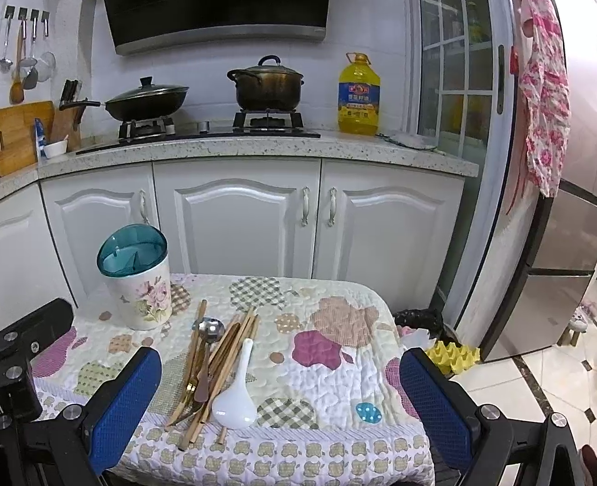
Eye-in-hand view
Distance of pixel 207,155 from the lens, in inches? 26.0
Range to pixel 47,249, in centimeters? 70.3
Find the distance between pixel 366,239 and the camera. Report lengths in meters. 0.822
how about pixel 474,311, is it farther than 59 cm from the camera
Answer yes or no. yes
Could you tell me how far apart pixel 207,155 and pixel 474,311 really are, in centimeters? 97.9
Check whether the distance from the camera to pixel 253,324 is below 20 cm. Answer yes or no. no
